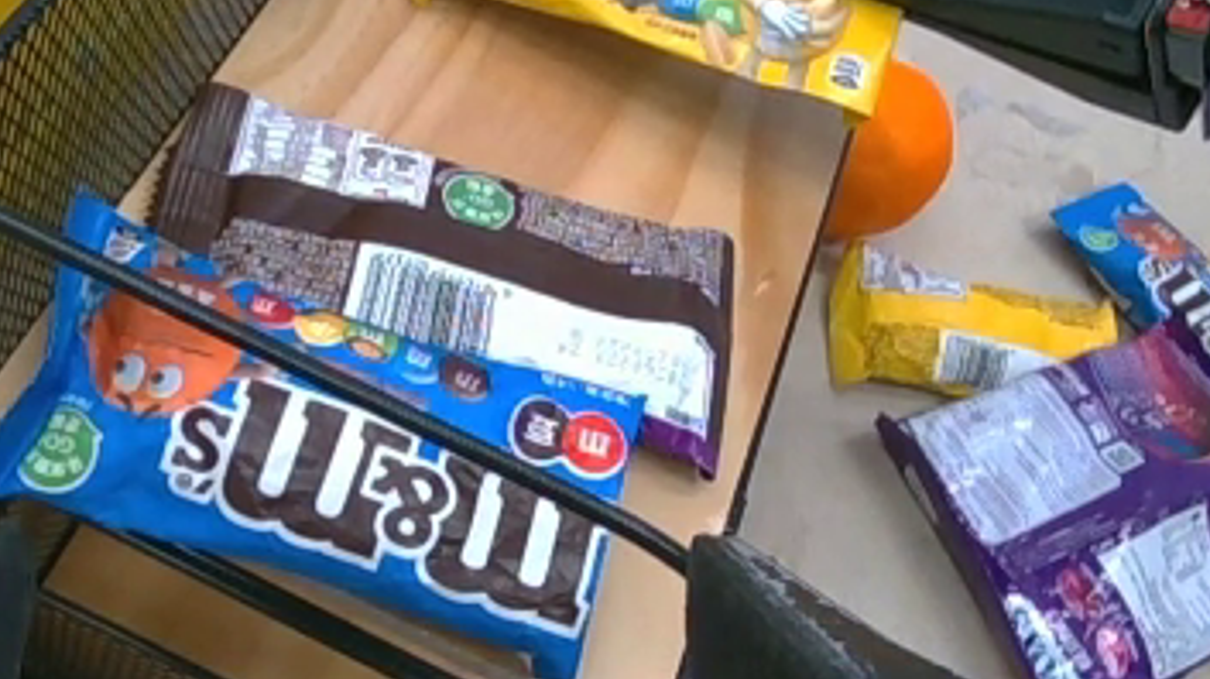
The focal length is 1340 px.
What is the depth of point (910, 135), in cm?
51.5
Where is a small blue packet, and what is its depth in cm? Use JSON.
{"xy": [1177, 296], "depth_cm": 57.3}
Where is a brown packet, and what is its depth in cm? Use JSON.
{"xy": [457, 248], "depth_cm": 29.0}
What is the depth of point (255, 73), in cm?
31.9
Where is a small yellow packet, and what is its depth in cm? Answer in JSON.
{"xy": [954, 327], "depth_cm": 53.0}
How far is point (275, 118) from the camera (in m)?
0.30
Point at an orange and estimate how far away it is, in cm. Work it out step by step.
Pixel: (892, 145)
Opposite edges: (875, 234), (928, 75)
Size in pixels = sqrt((928 - 875)**2 + (234 - 75)**2) = 168 px
Actual size ~ 6.6 cm
Depth = focal length * actual size / size in pixels = 1340 * 6.6 / 168 = 52.6 cm
